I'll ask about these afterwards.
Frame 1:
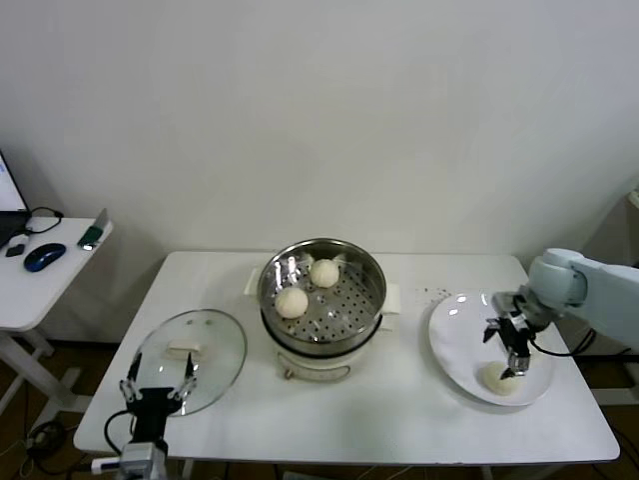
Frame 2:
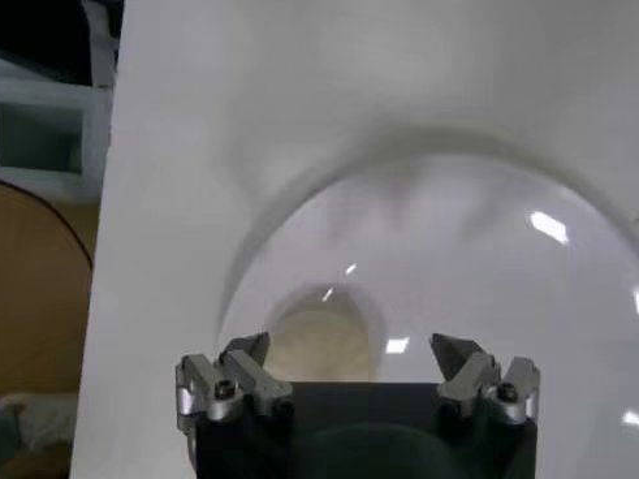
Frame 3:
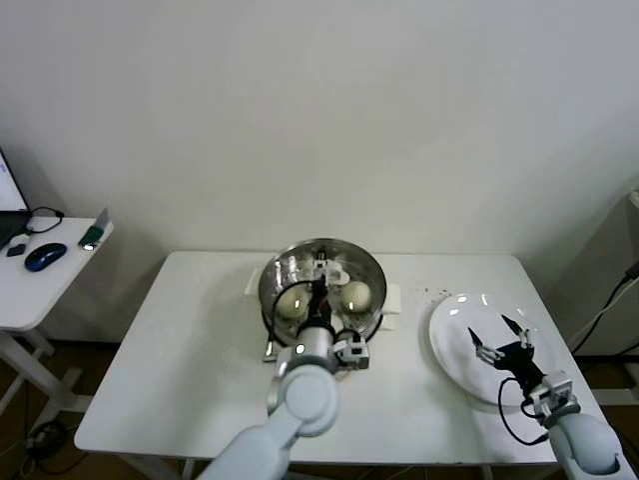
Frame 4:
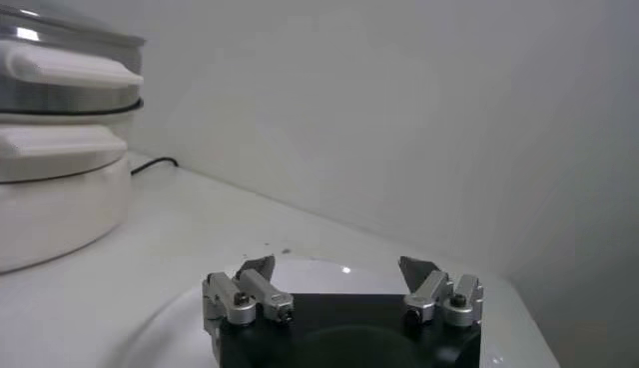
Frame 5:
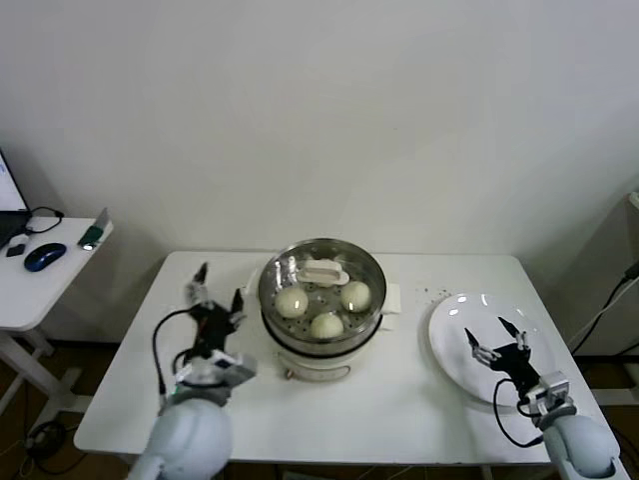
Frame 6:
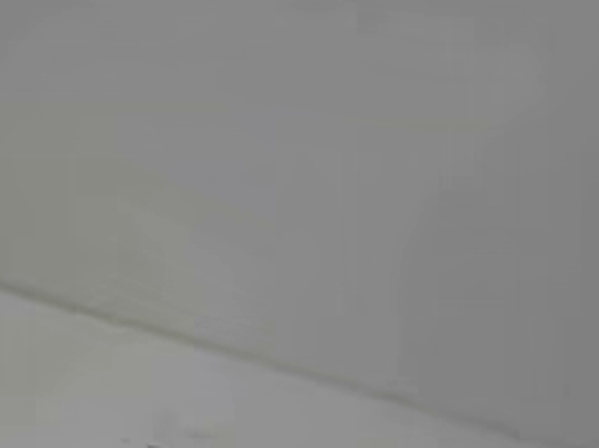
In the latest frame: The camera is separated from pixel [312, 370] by 575 millimeters.
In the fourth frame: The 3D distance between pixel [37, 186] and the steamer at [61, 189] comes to 20 millimeters.
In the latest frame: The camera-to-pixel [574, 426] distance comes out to 540 millimeters.
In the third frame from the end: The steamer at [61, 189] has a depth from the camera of 299 millimeters.
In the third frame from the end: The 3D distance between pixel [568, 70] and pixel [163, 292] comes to 558 millimeters.
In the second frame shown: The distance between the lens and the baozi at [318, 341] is 287 millimeters.
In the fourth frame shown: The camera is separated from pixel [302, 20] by 510 millimeters.
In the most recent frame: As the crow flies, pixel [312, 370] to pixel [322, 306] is 47 millimeters.
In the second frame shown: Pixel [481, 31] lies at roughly 311 millimeters from the camera.
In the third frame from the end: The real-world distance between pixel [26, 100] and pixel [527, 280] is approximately 650 millimeters.
